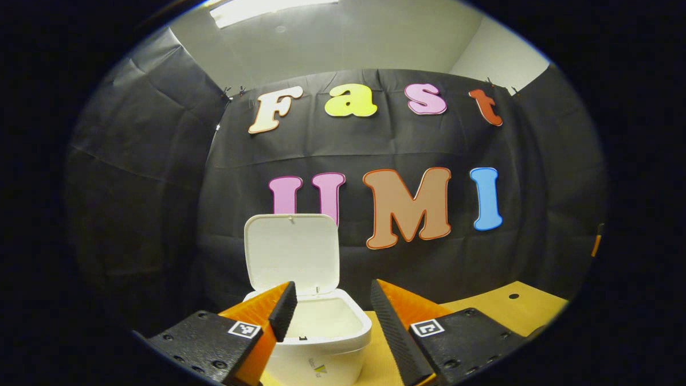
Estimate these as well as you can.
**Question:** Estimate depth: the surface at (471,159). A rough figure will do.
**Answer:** The surface at (471,159) has a depth from the camera of 57cm.

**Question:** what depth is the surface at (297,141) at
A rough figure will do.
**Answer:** In this image, the depth of the surface at (297,141) is roughly 70cm.

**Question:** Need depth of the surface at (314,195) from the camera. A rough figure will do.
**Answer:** The camera's distance to the surface at (314,195) comes out to 64cm.

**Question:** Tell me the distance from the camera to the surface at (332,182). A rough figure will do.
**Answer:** The surface at (332,182) is at a depth of 63cm.

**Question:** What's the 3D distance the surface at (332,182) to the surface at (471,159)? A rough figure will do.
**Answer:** The 3D distance between the surface at (332,182) and the surface at (471,159) comes to 56cm.

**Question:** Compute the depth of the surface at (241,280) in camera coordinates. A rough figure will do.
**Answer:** The camera sees the surface at (241,280) at a depth of 63cm.

